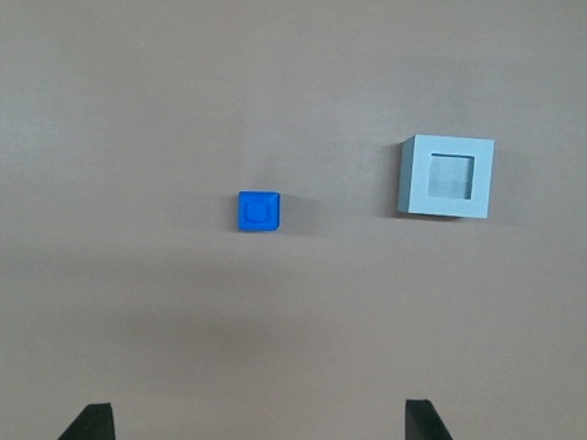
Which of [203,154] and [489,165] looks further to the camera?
[203,154]

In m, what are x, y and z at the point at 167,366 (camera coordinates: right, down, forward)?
(-0.172, 0.201, 0.669)

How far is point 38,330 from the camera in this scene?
0.675 meters

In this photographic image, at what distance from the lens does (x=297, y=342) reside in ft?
2.166

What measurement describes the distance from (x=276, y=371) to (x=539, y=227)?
15.65 inches

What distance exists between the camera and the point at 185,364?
2.191ft

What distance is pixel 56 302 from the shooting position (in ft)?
2.204

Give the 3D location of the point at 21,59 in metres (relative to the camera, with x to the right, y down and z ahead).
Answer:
(-0.365, -0.216, 0.659)

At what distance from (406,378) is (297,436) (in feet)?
0.553

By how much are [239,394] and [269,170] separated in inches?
12.12

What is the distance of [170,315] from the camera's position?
0.666 metres

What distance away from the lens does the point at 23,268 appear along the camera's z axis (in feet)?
2.204

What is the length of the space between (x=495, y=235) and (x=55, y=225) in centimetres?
59.0

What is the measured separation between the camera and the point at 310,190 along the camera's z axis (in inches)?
25.64

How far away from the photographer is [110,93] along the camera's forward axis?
25.83 inches

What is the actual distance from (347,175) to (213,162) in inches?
7.00

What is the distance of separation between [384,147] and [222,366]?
36.6cm

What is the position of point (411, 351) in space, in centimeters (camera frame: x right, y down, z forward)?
(15.8, 17.6, 65.4)

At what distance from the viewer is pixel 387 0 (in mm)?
636

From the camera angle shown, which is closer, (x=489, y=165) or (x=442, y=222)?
(x=489, y=165)

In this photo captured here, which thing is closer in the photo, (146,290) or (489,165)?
(489,165)
